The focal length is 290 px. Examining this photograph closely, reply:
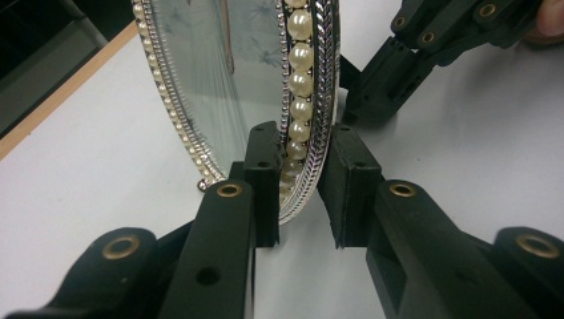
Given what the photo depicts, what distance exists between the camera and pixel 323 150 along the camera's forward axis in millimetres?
92

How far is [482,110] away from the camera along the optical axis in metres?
0.17

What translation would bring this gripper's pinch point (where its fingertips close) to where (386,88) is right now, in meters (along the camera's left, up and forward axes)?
(-0.047, 0.031, 0.036)

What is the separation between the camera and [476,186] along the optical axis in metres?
0.14

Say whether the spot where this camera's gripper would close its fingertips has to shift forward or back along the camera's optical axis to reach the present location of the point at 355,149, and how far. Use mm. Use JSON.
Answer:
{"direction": "back", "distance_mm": 20}

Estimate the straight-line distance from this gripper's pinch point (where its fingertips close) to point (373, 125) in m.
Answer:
0.10

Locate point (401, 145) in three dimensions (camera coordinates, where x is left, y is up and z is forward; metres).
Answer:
(-0.070, 0.008, 0.170)

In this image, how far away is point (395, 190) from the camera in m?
0.07

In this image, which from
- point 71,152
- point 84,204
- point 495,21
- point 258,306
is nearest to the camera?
point 495,21

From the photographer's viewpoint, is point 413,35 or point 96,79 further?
point 96,79

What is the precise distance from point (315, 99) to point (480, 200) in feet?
0.36

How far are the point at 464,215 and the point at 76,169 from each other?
0.939 ft

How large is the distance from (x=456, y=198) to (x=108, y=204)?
22.5 cm

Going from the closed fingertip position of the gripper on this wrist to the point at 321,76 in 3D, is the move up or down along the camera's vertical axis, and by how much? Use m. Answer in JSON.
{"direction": "up", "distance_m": 0.019}

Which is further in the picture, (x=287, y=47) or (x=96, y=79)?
(x=96, y=79)

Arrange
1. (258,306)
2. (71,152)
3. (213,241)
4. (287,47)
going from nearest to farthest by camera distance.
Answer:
(213,241), (287,47), (258,306), (71,152)

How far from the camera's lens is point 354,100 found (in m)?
0.15

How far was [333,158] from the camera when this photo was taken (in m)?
0.09

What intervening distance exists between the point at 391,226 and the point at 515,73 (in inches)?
6.97

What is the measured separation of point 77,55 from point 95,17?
22.3cm

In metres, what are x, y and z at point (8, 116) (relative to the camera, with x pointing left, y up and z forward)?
(1.253, 0.199, 1.314)

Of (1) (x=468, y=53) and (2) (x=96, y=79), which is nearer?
(1) (x=468, y=53)

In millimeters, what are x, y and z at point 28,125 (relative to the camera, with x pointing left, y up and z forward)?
(311, 42, 351)

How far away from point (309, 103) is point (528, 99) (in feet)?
0.51

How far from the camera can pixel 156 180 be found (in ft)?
0.69

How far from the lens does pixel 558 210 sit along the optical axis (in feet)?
0.42

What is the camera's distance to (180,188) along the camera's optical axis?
0.20m
